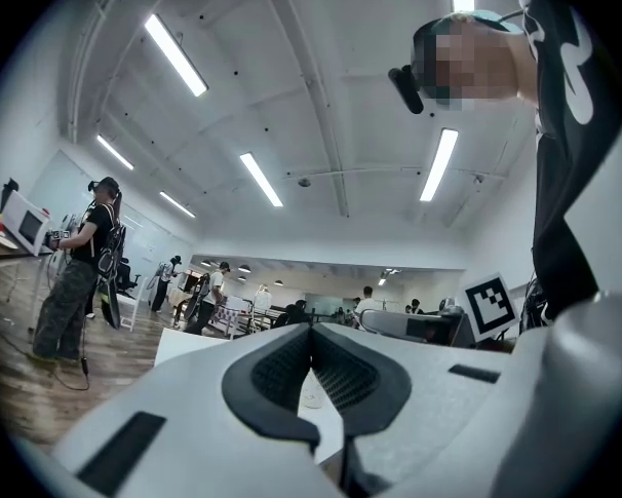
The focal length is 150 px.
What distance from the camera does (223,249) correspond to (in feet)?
14.722

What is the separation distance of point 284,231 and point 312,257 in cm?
111.2

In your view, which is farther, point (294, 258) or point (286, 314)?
point (294, 258)

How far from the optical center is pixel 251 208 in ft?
14.890

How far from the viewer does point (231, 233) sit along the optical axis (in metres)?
4.633

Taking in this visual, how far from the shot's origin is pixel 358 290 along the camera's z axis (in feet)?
16.806

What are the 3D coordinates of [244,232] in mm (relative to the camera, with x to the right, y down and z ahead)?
(-2027, -505, 4480)

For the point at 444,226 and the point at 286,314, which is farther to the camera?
the point at 444,226

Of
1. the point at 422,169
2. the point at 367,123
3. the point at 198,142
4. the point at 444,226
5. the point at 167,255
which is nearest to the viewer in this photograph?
the point at 367,123

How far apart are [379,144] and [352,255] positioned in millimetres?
2228

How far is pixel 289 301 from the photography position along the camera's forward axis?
5.514 metres

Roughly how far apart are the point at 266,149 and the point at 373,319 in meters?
3.293

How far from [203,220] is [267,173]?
366.5 cm

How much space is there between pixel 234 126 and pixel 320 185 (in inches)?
81.25

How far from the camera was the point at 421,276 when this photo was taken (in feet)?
15.571

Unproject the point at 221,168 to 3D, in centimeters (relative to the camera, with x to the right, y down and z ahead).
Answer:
(-215.8, -193.4, 314.8)

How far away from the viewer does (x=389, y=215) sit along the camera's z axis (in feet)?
11.309

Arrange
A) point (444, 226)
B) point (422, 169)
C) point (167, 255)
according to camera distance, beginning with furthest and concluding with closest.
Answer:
1. point (167, 255)
2. point (444, 226)
3. point (422, 169)

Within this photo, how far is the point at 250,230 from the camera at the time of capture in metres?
4.437

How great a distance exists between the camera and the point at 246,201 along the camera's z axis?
4225 millimetres

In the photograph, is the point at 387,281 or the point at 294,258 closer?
the point at 294,258

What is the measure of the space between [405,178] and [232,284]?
7.374 metres

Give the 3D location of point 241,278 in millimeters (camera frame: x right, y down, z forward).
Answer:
(-3014, 1301, 6298)
